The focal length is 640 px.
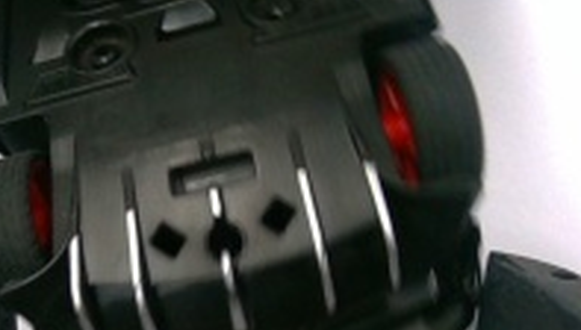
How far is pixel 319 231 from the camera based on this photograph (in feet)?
0.24

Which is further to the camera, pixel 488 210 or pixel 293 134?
pixel 488 210

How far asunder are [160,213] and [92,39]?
2.9cm

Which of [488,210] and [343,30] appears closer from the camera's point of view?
[343,30]

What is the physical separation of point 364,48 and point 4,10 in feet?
0.17

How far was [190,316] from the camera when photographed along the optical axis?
0.240ft

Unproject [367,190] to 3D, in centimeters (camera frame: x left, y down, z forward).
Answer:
(-0.8, 0.3, 7.6)

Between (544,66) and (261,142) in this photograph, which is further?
(544,66)

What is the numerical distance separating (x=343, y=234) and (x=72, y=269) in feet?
0.10

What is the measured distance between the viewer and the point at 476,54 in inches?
5.54

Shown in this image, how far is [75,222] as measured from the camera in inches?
2.96

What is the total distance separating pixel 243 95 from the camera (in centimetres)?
8.3

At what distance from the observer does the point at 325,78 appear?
0.08 meters

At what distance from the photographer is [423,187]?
79 millimetres

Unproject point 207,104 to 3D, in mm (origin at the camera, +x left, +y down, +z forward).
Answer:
(11, -8, 83)

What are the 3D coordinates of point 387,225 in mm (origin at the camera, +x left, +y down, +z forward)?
(-11, 7, 75)

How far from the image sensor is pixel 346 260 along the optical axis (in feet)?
0.24

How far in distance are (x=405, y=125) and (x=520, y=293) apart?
2.5 centimetres

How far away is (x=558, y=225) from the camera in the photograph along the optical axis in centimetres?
12.5

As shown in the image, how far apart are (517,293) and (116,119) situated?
54 millimetres

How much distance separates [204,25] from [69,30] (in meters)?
0.02
